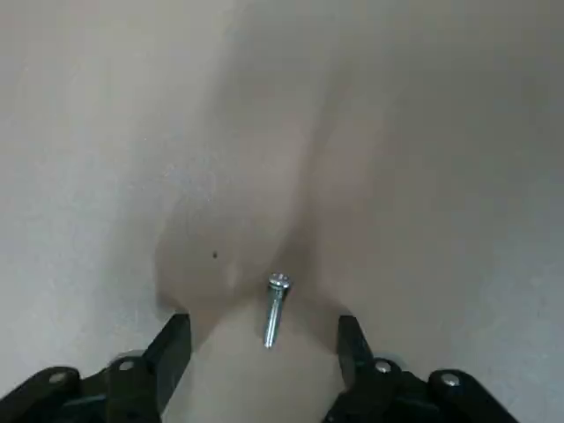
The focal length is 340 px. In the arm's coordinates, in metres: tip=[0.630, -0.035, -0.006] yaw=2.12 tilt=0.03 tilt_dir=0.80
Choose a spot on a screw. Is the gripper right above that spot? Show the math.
Screw: pixel (275, 310)
Where the gripper would land: (265, 327)
Error right in the image ≈ 0.005 m
Error up in the image ≈ 0.010 m
Image right, in the arm's axes = (cos(yaw), sin(yaw)) = (cos(2.12), sin(2.12)) = (-0.522, 0.853)
Image up, in the arm's axes = (-sin(yaw), cos(yaw)) = (-0.853, -0.522)
Move = error right · image right + error up · image up = 0.005 · (-0.522, 0.853) + 0.010 · (-0.853, -0.522) = (-0.011, -0.001) m
Target = tip + move = (0.630, -0.035) + (-0.011, -0.001) = (0.619, -0.036) m
Distance to move = √((-0.011)² + (-0.001)²) = 0.011 m
Lined up (within 0.02 m)? 0.011 < 0.02, so yes
